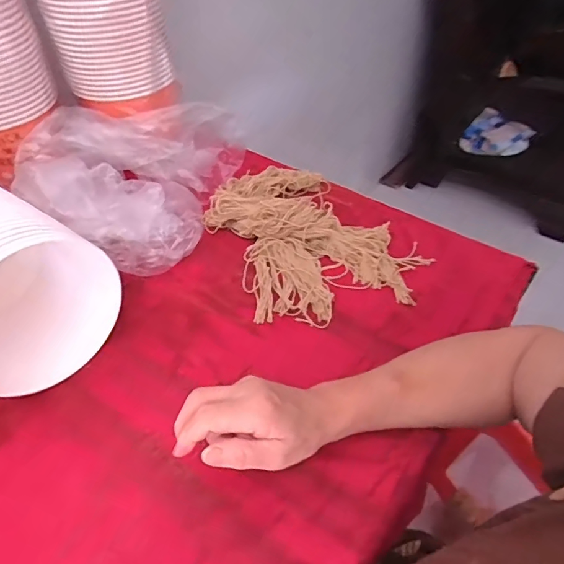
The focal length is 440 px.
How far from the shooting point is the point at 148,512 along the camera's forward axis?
1.216 ft

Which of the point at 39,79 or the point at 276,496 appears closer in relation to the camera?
the point at 276,496

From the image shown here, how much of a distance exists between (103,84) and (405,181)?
1.736 metres

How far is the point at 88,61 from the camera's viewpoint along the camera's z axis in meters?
0.640

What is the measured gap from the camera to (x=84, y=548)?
35.3 cm

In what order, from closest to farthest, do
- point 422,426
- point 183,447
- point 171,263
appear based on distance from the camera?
point 183,447 → point 422,426 → point 171,263

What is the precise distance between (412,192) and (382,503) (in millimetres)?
1831

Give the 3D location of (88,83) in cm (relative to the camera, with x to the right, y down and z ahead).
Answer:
(-28.9, -29.7, 66.2)

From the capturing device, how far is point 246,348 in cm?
50.1

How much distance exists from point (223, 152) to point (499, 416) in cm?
53.4

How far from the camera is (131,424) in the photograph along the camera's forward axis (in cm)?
43.1

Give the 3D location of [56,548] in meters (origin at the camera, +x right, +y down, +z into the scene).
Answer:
(-0.180, 0.213, 0.353)

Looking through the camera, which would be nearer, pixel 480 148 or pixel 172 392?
pixel 172 392

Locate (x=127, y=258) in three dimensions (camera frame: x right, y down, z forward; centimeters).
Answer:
(-19.4, -3.0, 55.4)

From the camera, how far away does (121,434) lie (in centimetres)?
42.2

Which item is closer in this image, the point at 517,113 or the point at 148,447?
the point at 148,447

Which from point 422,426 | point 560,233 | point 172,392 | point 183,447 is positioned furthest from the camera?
point 560,233

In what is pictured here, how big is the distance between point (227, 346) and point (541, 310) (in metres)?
1.909

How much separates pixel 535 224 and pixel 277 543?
176.6 centimetres

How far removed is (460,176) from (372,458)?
1778 mm

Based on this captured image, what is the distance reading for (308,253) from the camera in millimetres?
592

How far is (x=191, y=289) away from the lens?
552 millimetres

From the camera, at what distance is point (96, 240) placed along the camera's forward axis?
0.554 meters
